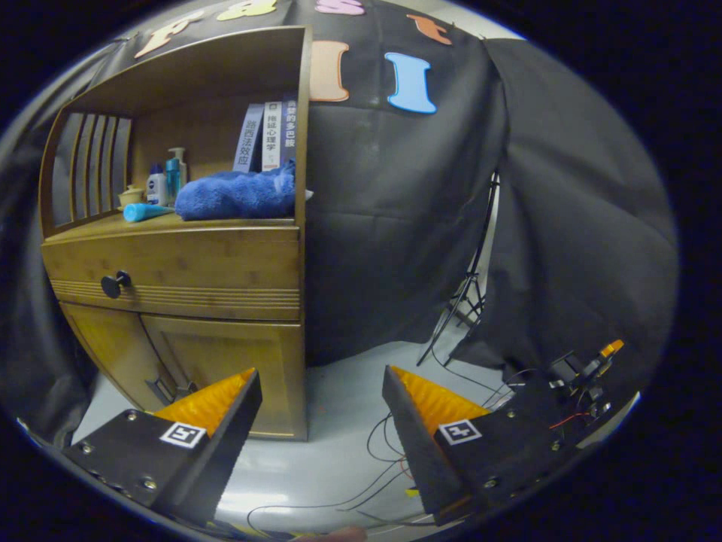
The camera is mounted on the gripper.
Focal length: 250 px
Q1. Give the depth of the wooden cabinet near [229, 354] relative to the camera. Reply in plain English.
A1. 336 millimetres.

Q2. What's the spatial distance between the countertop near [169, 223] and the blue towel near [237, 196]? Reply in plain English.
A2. About 109 millimetres, straight-line.

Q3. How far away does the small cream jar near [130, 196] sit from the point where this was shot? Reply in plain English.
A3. I'd estimate 393 millimetres.

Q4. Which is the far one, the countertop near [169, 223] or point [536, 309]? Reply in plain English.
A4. The farther one is point [536, 309].

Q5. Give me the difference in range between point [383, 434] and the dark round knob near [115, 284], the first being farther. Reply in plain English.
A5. 384 millimetres, approximately.

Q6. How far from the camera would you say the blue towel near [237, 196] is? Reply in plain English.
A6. 252 millimetres.

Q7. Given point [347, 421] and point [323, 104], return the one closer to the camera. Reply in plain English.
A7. Closer: point [323, 104]

